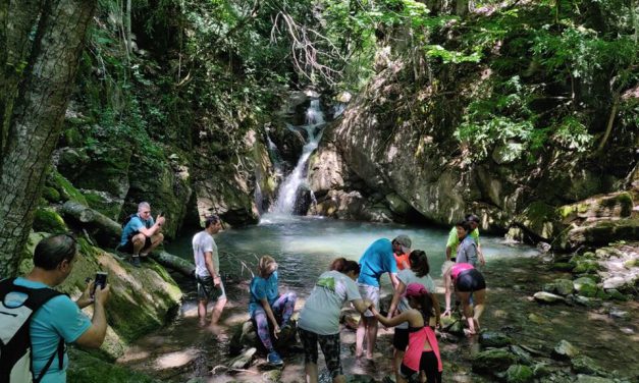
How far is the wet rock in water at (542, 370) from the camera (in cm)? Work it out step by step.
Opposite edges: (532, 369), (550, 370)
Real size ≈ 21.3 cm
Apparent size = √((550 - 532)² + (370 - 369)²) = 18 px
Focal length ≈ 420 px
Distance = focal length × real size / apparent size = 420 × 21.3 / 18 = 497.0 cm
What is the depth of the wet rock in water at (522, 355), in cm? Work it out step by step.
Opposite edges: (509, 347), (532, 362)
Real size ≈ 35.3 cm
Apparent size = √((532 - 509)² + (362 - 347)²) = 27 px
Distance = focal length × real size / apparent size = 420 × 35.3 / 27 = 549.1 cm
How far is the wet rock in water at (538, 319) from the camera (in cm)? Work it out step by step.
Opposite edges: (527, 314), (548, 322)
Real size ≈ 36.7 cm
Apparent size = √((548 - 527)² + (322 - 314)²) = 22 px
Distance = focal length × real size / apparent size = 420 × 36.7 / 22 = 700.6 cm
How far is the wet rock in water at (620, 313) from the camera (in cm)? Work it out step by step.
Opposite edges: (608, 310), (629, 315)
Real size ≈ 35.4 cm
Apparent size = √((629 - 608)² + (315 - 310)²) = 22 px
Distance = focal length × real size / apparent size = 420 × 35.4 / 22 = 675.8 cm
